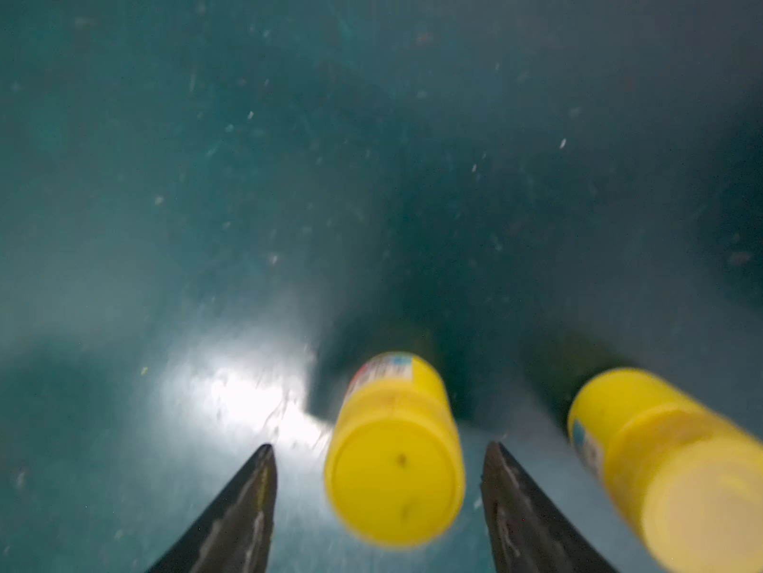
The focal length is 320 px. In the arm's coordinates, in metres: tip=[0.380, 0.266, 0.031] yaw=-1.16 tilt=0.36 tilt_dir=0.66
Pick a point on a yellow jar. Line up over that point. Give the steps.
Yellow jar: at (395, 471)
Where the gripper would land: (374, 463)
Gap right in the image ≈ 0.007 m
Gap up in the image ≈ 0.013 m, after correcting for the viewing angle (in raw pixels, the point is below the landing spot)
Image right, in the arm's axes = (cos(yaw), sin(yaw)) = (cos(-1.16), sin(-1.16)) = (0.399, -0.917)
Image up, in the arm's axes = (-sin(yaw), cos(yaw)) = (0.917, 0.399)
Move = gap right * image right + gap up * image up = 0.007 * (0.399, -0.917) + 0.013 * (0.917, 0.399) = (0.015, -0.001) m
Goal = tip + move = (0.380, 0.266) + (0.015, -0.001) = (0.395, 0.265) m
Distance to move = sqrt(0.015^2 + (-0.001)^2) = 0.015 m
Lined up to begin with (within 0.02 m)? 0.015 < 0.02, so yes
